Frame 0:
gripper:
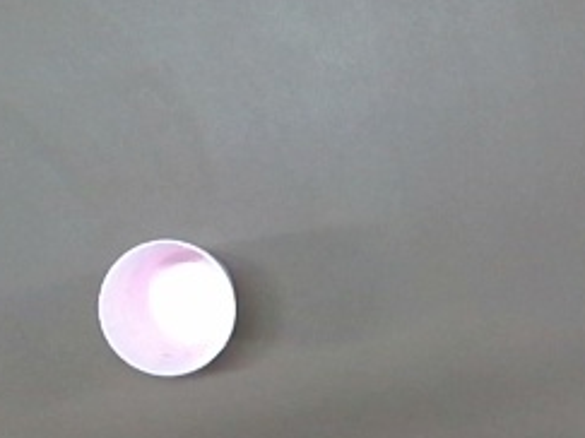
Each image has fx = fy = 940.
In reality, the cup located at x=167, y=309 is 8.5cm wide.
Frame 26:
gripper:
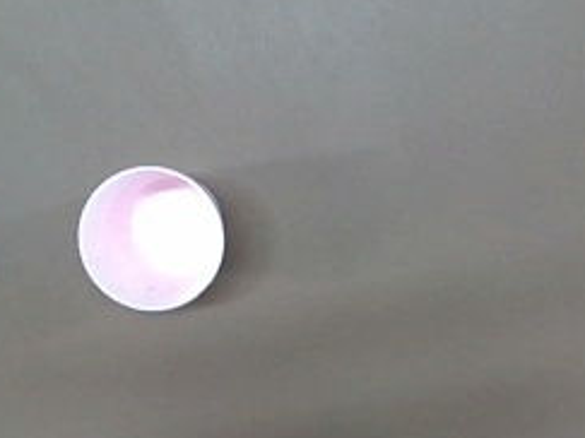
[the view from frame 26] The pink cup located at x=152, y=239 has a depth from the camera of 56.4cm.
